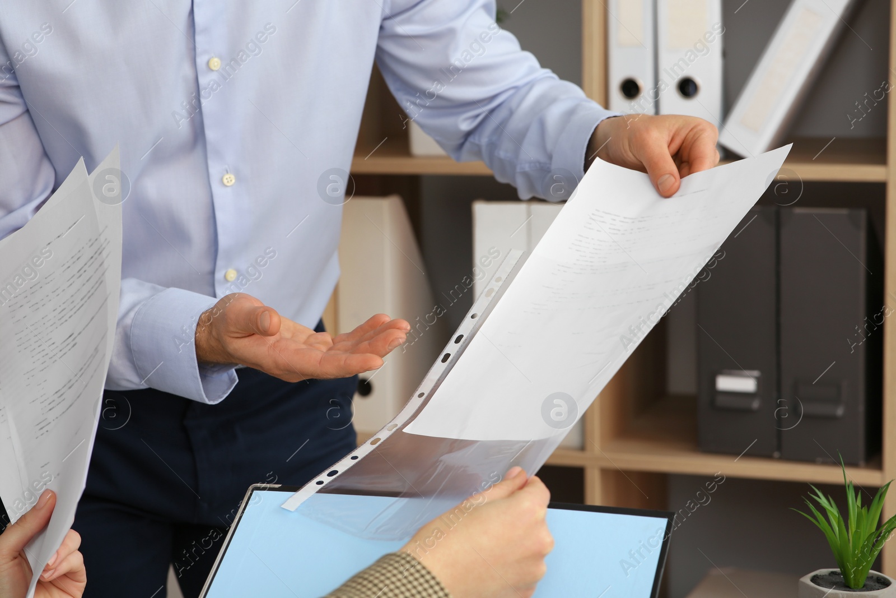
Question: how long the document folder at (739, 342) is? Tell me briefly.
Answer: 0.31 meters or so.

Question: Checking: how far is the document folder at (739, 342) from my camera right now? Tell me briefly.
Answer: I'd estimate 1.62 meters.

